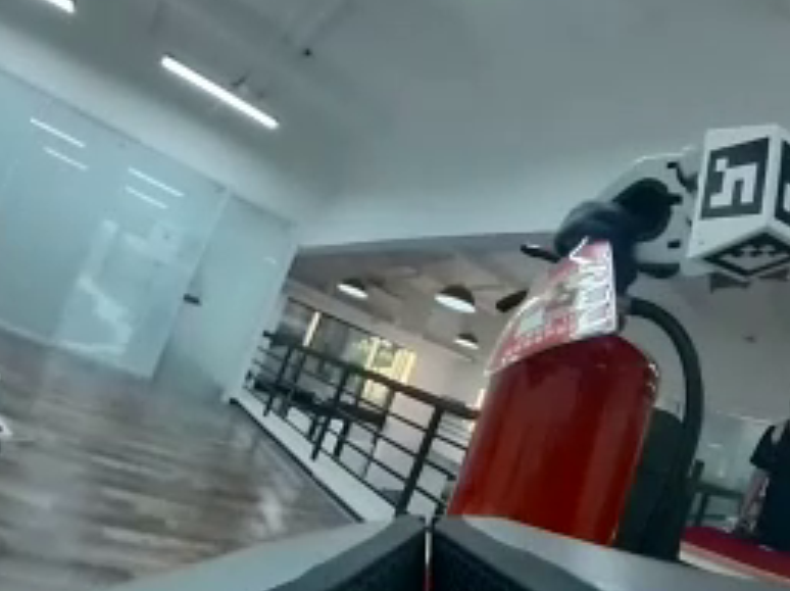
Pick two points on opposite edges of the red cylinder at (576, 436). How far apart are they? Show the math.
True size: about 11.7 cm
Opposite edges: (485, 409), (637, 455)
Size in the image = sqrt((637 - 485)^2 + (455 - 409)^2) = 159 px
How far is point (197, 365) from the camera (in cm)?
485.1
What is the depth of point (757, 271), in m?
0.282
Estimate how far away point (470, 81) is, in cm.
391.5
